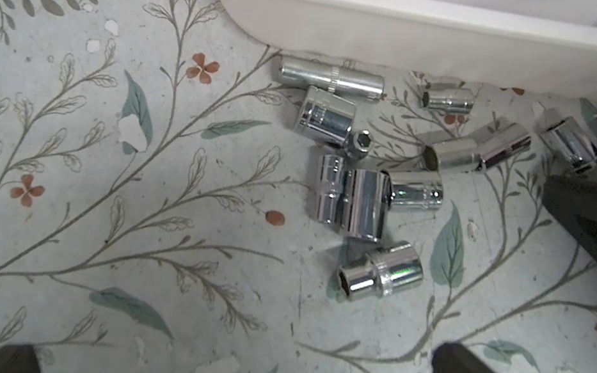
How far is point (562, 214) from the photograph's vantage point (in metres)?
0.20

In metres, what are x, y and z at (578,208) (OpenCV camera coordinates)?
(0.109, 0.006, 0.188)

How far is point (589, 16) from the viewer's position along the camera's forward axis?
0.21m

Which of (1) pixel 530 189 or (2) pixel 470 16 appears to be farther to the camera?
(1) pixel 530 189

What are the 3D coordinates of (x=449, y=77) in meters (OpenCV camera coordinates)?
(0.064, -0.046, 0.193)

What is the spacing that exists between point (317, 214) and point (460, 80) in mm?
90

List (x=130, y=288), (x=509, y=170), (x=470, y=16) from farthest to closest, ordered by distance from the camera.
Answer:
(x=509, y=170)
(x=130, y=288)
(x=470, y=16)

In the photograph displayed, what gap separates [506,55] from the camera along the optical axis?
0.536 ft

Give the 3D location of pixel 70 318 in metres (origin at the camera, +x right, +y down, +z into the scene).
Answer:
(-0.086, 0.046, 0.159)

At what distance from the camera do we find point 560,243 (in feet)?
0.65

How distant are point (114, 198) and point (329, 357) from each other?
0.10 metres

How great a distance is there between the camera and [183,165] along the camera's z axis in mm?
175

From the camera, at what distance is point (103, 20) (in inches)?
6.95

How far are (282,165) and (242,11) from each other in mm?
62

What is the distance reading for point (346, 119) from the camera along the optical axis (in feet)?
0.57

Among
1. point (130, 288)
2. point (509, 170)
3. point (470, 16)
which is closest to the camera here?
point (470, 16)

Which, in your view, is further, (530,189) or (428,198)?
(530,189)

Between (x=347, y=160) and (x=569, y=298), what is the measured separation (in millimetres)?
101

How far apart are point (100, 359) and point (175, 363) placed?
27 mm

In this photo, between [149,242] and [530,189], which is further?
[530,189]

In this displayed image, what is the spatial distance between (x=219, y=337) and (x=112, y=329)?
0.131 ft

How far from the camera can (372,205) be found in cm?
17.3

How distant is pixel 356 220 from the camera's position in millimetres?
173
